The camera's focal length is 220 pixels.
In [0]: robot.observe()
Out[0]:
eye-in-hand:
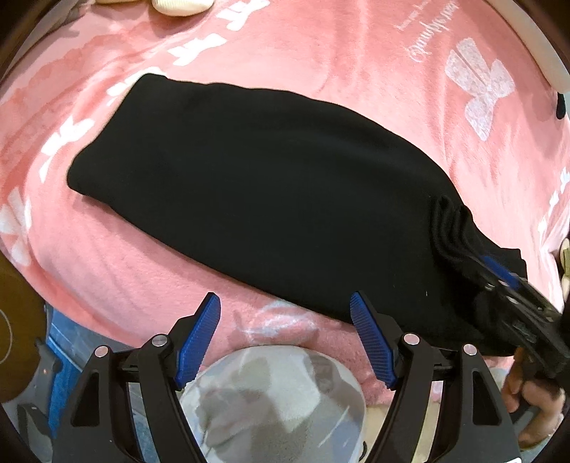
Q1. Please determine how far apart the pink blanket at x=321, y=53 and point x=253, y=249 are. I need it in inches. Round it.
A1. 15 in

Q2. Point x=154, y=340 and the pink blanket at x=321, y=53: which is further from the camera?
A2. The pink blanket at x=321, y=53

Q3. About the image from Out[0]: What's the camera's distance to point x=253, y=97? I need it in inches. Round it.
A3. 7 in

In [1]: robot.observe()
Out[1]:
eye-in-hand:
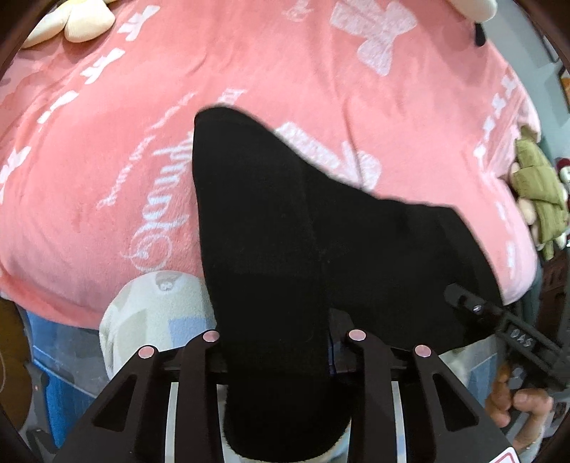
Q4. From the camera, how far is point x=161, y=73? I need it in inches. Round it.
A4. 10 in

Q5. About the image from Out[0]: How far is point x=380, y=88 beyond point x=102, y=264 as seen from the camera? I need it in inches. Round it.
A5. 6 in

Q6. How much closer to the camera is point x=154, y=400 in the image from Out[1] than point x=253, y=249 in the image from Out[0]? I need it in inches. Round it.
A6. 4 in

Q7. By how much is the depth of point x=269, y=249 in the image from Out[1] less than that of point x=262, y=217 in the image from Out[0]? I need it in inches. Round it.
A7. 2 in

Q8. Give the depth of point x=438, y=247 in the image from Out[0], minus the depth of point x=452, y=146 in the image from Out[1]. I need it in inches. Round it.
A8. -11 in

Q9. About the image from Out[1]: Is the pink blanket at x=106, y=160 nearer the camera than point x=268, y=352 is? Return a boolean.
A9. False

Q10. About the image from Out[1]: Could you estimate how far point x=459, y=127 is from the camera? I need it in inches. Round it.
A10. 19 in

